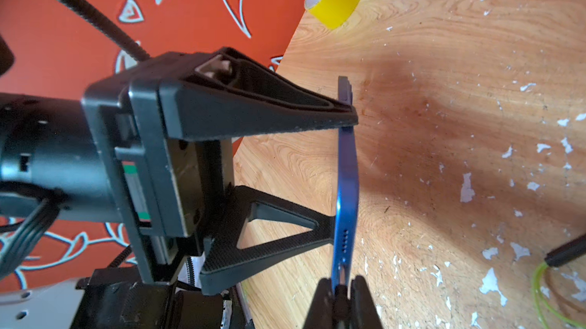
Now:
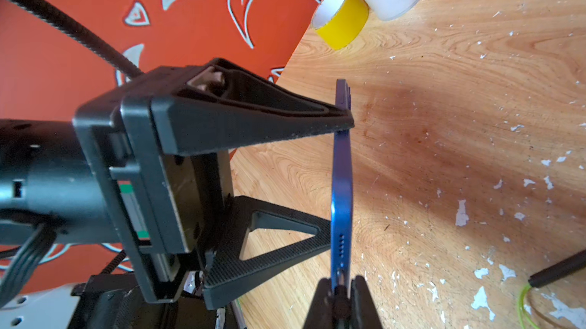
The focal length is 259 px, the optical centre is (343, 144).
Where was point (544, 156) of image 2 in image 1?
[560, 115]
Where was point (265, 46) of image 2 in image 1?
[262, 35]
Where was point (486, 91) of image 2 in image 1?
[491, 50]
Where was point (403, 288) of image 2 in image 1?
[405, 273]
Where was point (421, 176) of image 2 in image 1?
[421, 151]
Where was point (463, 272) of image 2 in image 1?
[470, 252]
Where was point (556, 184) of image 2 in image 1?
[576, 146]
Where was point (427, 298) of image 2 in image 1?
[431, 283]
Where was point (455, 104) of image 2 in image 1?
[457, 69]
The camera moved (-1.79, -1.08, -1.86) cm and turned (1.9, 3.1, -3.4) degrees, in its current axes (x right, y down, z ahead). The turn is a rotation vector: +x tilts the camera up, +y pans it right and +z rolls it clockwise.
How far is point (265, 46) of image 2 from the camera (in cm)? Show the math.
In image 1: (262, 35)
Lens distortion: small, but non-square pixels can throw off triangulation
Depth by eye: about 59.3 cm
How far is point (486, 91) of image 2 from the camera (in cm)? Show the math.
In image 1: (491, 50)
Lens distortion: small, but non-square pixels can throw off triangulation
Depth by eye: about 22.7 cm
